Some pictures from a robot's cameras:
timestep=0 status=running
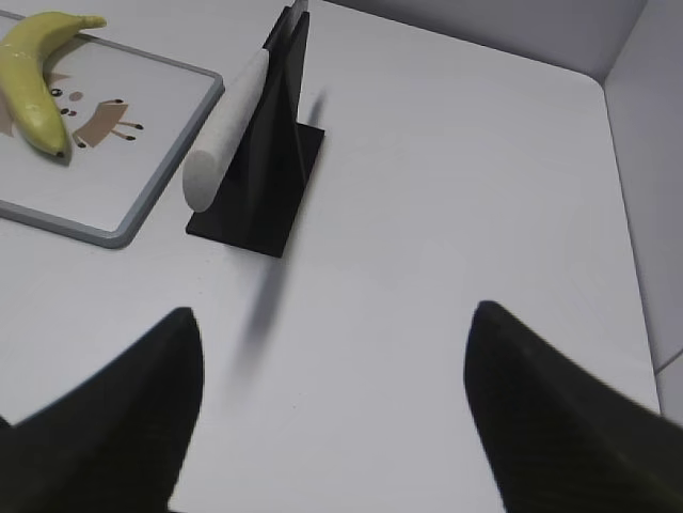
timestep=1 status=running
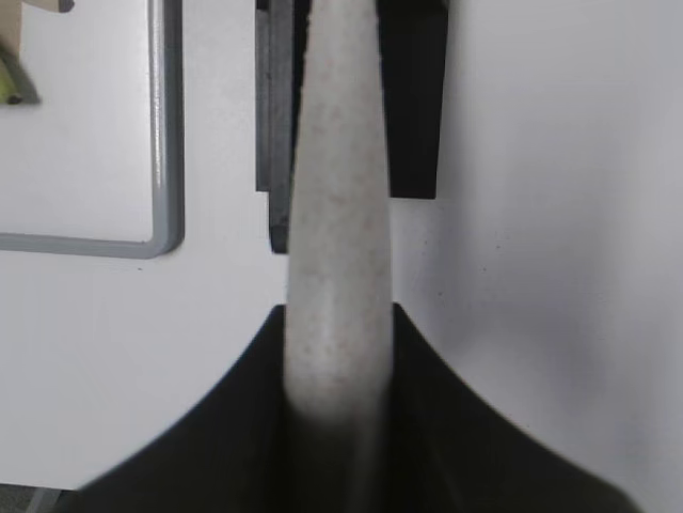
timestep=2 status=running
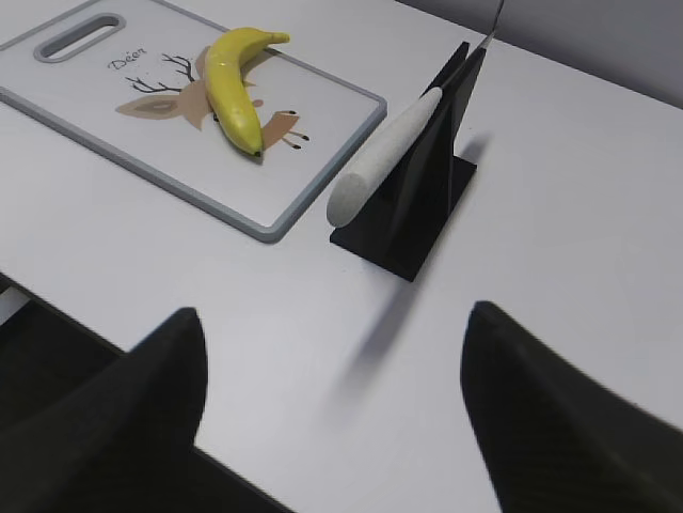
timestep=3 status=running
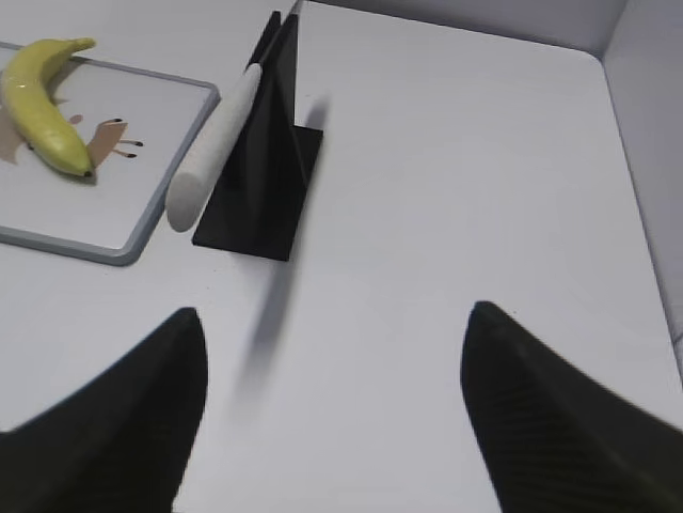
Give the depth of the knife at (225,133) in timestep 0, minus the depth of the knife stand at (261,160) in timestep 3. -10.2 centimetres
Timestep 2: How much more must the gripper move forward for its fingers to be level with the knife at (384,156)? ~18.1 centimetres
